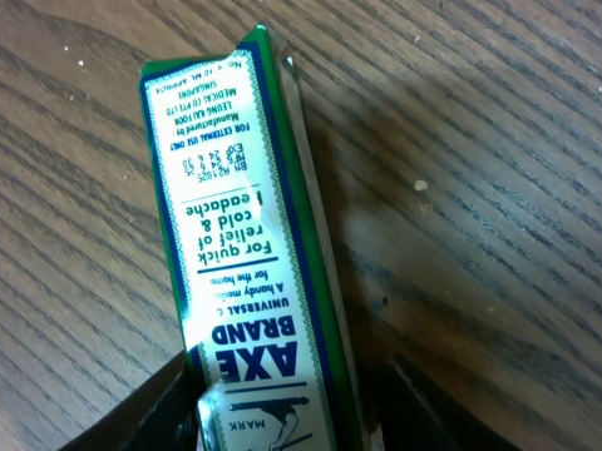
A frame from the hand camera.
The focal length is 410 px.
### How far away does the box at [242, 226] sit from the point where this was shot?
7.8 centimeters

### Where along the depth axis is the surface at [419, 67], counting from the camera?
9.5 centimeters

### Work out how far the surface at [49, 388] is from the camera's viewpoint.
11.9 centimeters

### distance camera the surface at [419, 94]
9.5 centimeters

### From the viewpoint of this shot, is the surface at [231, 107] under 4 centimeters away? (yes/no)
no

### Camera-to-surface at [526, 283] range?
9.2 centimeters

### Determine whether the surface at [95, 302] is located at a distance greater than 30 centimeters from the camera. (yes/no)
no

